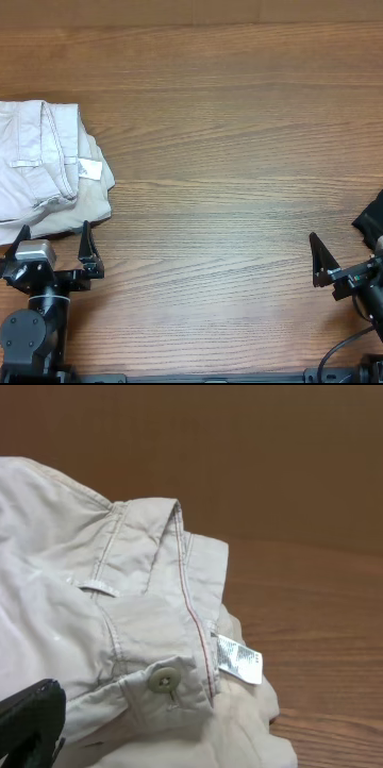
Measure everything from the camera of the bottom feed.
The side offset from the fingertips to the beige shorts at (18,587) works out to thirteen centimetres to the left.
The approach depth from the fingertips to the beige shorts at (18,587) is about eleven centimetres.
